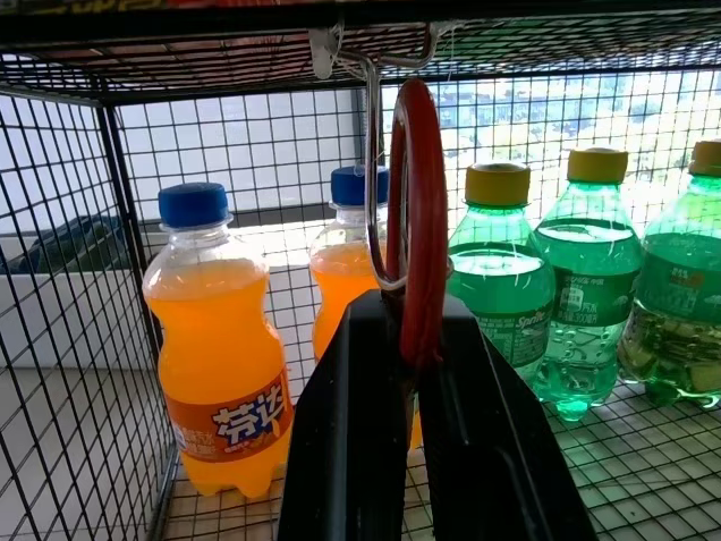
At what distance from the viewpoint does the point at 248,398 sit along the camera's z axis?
214mm

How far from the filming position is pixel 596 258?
0.806 ft

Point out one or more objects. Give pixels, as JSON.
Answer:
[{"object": "hook", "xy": [372, 158]}]

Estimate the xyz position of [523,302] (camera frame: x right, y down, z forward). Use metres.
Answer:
(0.078, 0.015, 0.216)

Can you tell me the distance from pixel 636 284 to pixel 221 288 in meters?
0.227

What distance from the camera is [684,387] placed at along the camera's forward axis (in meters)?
0.282

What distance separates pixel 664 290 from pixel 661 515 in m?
0.124

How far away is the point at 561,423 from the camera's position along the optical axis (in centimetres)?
28.5

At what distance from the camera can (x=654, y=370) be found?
28.9cm

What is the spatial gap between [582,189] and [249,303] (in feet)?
0.634

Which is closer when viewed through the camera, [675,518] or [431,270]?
[431,270]

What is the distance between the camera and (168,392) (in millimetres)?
215

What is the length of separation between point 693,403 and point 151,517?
1.111ft

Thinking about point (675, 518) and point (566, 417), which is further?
point (566, 417)

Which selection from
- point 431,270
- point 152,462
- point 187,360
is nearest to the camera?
point 431,270

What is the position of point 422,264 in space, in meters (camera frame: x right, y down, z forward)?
(0.009, -0.001, 0.064)

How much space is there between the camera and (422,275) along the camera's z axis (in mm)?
64

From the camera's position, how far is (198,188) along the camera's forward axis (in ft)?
0.652
